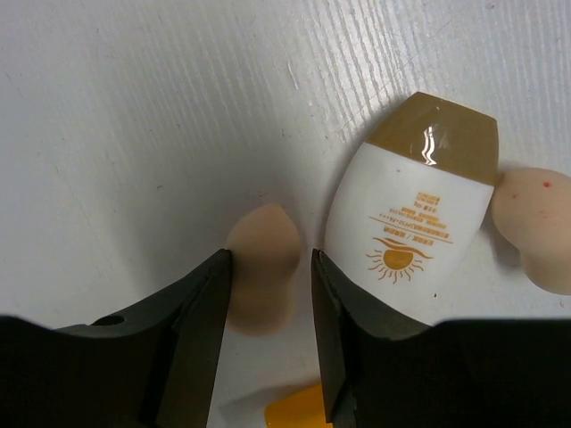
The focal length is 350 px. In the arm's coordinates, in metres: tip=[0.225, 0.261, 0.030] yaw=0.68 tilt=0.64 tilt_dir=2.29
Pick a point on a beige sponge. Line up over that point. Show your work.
Beige sponge: pixel (263, 290)
Going straight down, the gripper lands at: (271, 253)
Offset right in the picture ~ -0.004 m
Offset up in the picture ~ -0.019 m
Picture right, in the arm's axes = (cos(yaw), sin(yaw)) = (cos(0.68), sin(0.68)) = (0.778, 0.629)
Picture up, in the arm's axes = (-sin(yaw), cos(yaw)) = (-0.629, 0.778)
Move = offset right * picture right + offset up * picture up = -0.004 * (0.778, 0.629) + (-0.019) * (-0.629, 0.778) = (0.009, -0.017) m
New position = tip + move = (0.225, 0.261) + (0.009, -0.017) = (0.234, 0.244) m
Length of the move = sqrt(0.009**2 + (-0.017)**2) = 0.019 m
Lined up already (within 0.02 m)? 0.019 < 0.02, so yes
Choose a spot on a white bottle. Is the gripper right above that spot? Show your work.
White bottle: pixel (406, 223)
Going straight down, the gripper lands at: (271, 253)
Offset right in the picture ~ 0.054 m
Offset up in the picture ~ 0.018 m
Picture right, in the arm's axes = (cos(yaw), sin(yaw)) = (cos(0.68), sin(0.68)) = (0.778, 0.629)
Picture up, in the arm's axes = (-sin(yaw), cos(yaw)) = (-0.629, 0.778)
Move = offset right * picture right + offset up * picture up = 0.054 * (0.778, 0.629) + 0.018 * (-0.629, 0.778) = (0.031, 0.048) m
New position = tip + move = (0.225, 0.261) + (0.031, 0.048) = (0.256, 0.309) m
Length of the move = sqrt(0.031**2 + 0.048**2) = 0.057 m
Lined up (within 0.02 m)? 0.057 >= 0.02, so no
